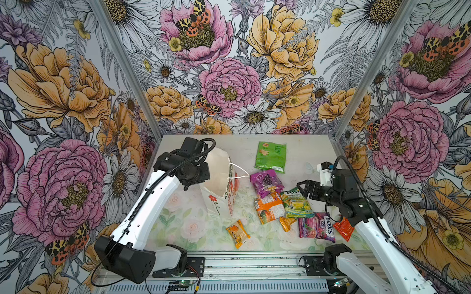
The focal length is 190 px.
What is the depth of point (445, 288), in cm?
62.4
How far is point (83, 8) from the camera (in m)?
0.66
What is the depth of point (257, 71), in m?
0.94
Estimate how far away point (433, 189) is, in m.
0.66
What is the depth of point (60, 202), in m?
0.58
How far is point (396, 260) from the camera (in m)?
0.43
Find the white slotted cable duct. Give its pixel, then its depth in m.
(308, 287), 0.720 m
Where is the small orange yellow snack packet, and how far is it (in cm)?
(237, 231), 82.7 cm
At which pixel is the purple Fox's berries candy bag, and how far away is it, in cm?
(320, 226), 83.0 cm
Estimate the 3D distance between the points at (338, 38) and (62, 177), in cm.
118.8
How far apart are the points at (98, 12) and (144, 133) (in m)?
0.56
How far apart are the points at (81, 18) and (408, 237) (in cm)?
148.7
